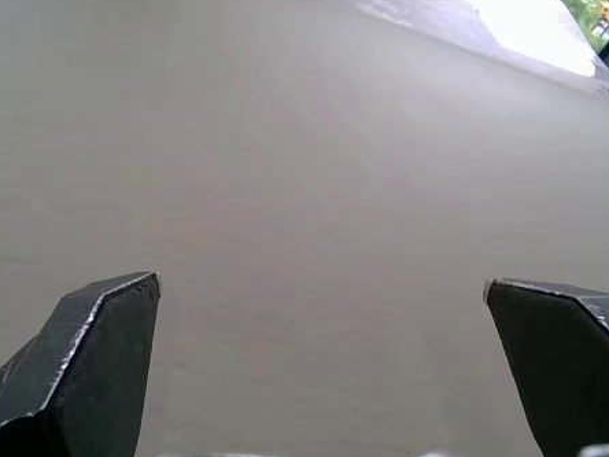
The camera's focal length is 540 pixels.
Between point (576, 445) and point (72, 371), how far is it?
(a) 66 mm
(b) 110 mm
a
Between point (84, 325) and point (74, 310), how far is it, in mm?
6 mm
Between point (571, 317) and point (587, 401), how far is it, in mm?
12 mm
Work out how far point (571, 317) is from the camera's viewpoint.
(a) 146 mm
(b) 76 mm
b
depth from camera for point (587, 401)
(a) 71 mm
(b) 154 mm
a
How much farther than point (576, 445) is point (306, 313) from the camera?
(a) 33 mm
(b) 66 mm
b
